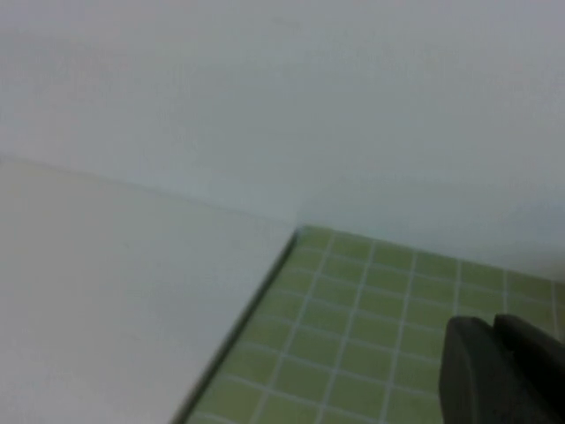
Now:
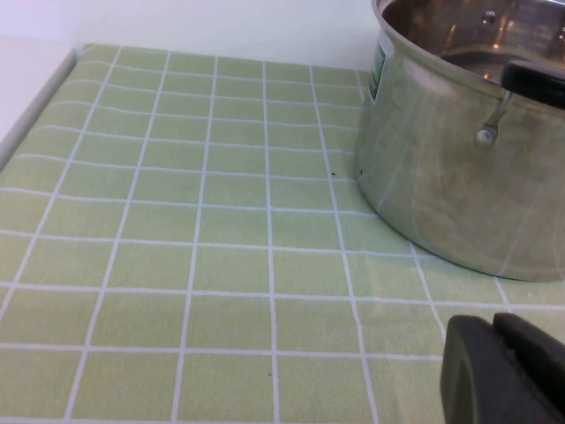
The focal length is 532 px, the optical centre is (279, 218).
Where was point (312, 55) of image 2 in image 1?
[509, 261]
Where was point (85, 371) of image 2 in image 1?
out of view
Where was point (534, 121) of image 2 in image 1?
out of view
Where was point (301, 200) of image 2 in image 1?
out of view
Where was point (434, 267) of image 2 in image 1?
out of view
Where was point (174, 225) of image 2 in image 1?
out of view
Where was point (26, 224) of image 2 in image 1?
out of view
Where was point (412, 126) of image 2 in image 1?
out of view
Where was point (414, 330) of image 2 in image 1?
out of view
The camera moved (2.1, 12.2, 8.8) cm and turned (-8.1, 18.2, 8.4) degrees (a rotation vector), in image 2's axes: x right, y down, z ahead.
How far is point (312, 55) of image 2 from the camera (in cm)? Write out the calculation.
Match in image 1: (509, 261)
Lens distortion: small
Corrected for the turn = (509, 261) rotated by (8.1, -18.2, -8.4) degrees = (326, 165)
Shift in y = 165 - 55 = 110 px
Pixels from centre = 165 - 218 = -53 px
Depth = (focal length * move down - pixels from centre * move ahead) / shift = (532 * 12.2 - (-53) * 8.8) / 110 = (6490.4 - (-466.4)) / 110 = 6956.8 / 110 = 63.2 cm
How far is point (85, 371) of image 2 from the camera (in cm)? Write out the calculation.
Match in image 1: out of view, so can't triangulate
Depth by eye: about 29.0 cm
